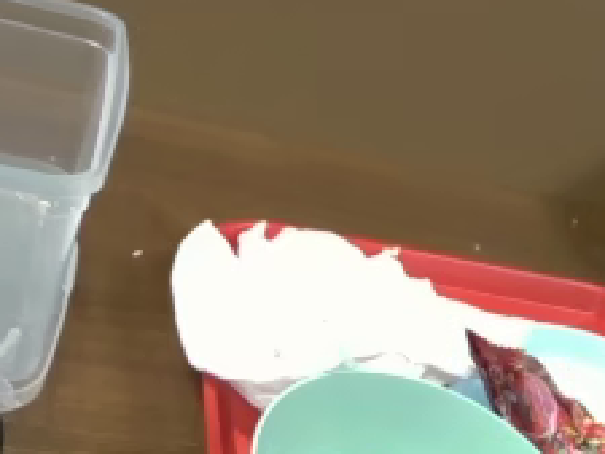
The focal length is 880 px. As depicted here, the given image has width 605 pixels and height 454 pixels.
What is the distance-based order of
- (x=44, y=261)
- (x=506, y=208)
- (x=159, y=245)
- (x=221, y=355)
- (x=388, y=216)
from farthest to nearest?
(x=506, y=208) > (x=388, y=216) > (x=159, y=245) > (x=221, y=355) > (x=44, y=261)

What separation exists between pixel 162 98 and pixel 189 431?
1.018 feet

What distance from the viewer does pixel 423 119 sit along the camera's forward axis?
0.633 meters

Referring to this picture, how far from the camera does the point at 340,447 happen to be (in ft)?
1.104

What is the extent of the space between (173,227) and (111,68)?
0.124 metres

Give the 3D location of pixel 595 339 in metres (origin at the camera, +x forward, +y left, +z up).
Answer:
(0.469, -0.159, -0.061)

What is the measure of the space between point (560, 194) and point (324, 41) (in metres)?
0.228

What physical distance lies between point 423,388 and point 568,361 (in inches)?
6.15

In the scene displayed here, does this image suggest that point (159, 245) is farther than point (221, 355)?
Yes

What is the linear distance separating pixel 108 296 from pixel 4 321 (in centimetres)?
9.2

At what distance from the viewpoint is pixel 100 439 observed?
0.333 meters

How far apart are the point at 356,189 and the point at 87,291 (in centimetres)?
23.6

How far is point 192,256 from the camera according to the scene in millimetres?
411

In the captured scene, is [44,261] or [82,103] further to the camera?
[82,103]

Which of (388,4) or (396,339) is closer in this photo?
(396,339)

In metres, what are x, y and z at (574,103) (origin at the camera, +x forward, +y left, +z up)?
(0.638, -0.199, 0.091)

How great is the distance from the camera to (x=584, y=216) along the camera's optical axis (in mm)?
680

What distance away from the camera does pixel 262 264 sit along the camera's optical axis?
42.5cm

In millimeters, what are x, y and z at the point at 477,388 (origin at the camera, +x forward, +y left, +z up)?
(417, -84, -78)

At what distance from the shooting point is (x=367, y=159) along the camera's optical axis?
645 mm

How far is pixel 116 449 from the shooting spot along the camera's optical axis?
33.2 centimetres

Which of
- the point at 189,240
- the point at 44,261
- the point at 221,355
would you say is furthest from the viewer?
the point at 189,240

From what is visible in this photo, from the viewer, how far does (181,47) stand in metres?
0.588
